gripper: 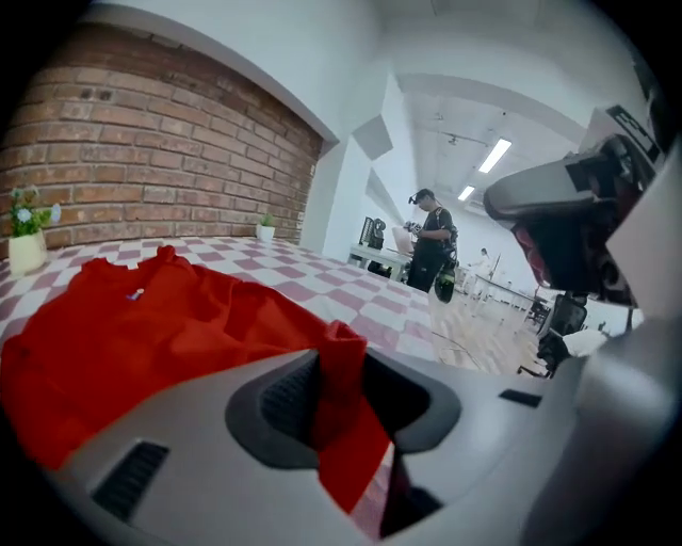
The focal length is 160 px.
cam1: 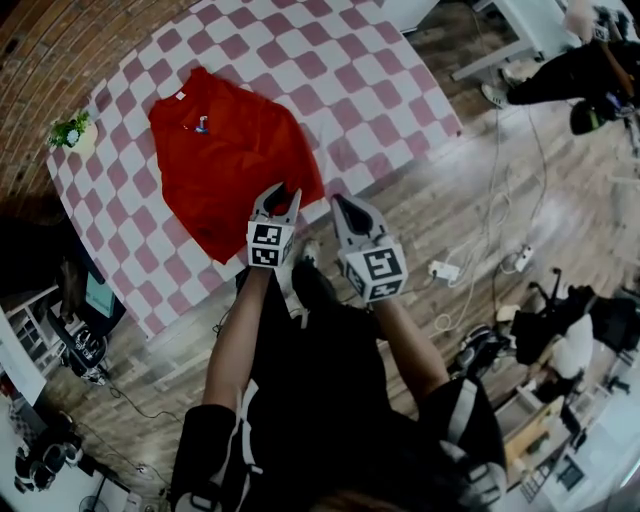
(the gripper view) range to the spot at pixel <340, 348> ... 10 centimeters.
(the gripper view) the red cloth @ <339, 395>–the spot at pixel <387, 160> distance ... 203 centimeters.
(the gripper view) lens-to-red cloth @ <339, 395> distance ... 10 centimeters.
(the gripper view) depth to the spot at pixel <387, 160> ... 155 centimeters.
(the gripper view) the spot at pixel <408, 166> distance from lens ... 257 centimeters.
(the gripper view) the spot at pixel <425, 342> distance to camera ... 25 centimeters.
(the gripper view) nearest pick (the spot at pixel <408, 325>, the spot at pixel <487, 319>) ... The spot at pixel <408, 325>.
